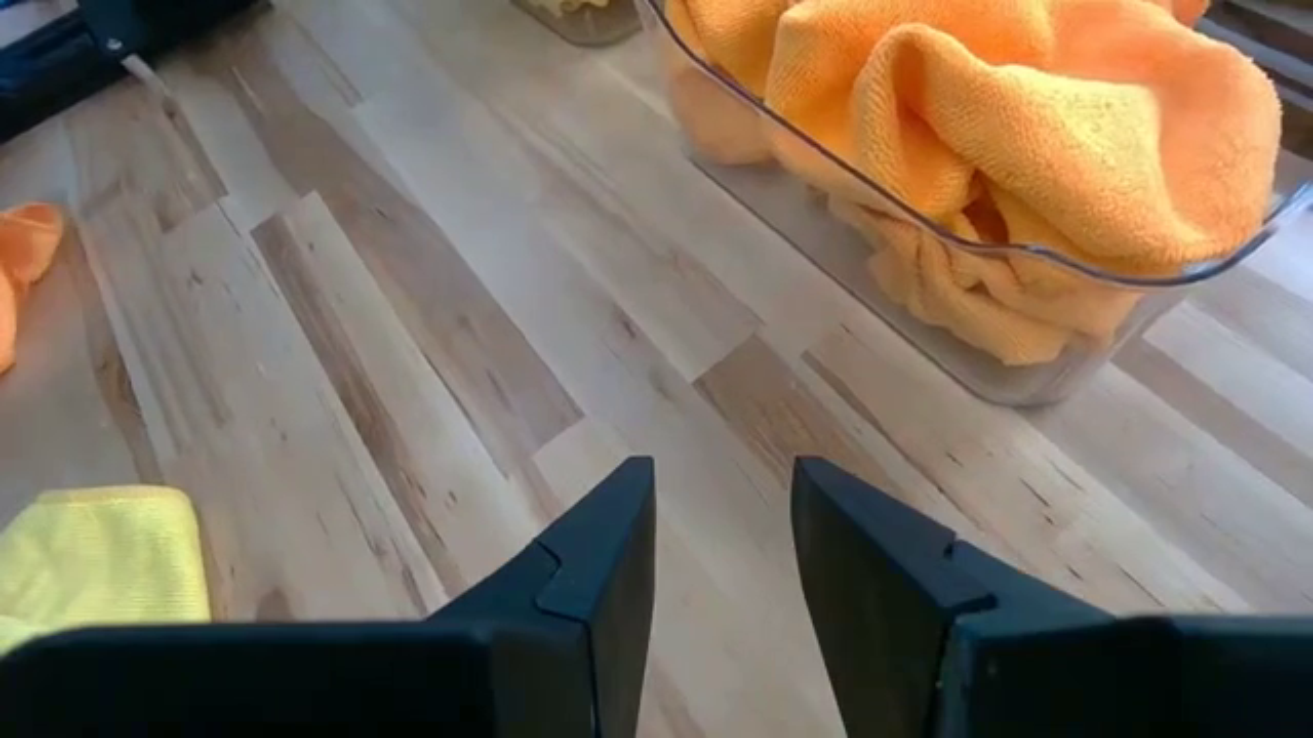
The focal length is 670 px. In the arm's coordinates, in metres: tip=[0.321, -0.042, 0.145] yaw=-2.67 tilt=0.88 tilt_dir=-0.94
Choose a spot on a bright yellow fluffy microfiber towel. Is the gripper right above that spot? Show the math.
Bright yellow fluffy microfiber towel: at (103, 566)
Going straight down, the gripper lands at: (779, 627)
Error right in the image ≈ -0.285 m
Error up in the image ≈ 0.029 m
Image right, in the arm's axes = (cos(yaw), sin(yaw)) = (cos(-2.67), sin(-2.67)) = (-0.891, -0.454)
Image up, in the arm's axes = (-sin(yaw), cos(yaw)) = (0.454, -0.891)
Move = error right · image right + error up · image up = -0.285 · (-0.891, -0.454) + 0.029 · (0.454, -0.891) = (0.267, 0.104) m
Target = tip + move = (0.321, -0.042) + (0.267, 0.104) = (0.588, 0.062) m
Length of the move = √(0.267² + 0.104²) = 0.287 m
Lined up (within 0.02 m)? 0.287 ≥ 0.02, so no
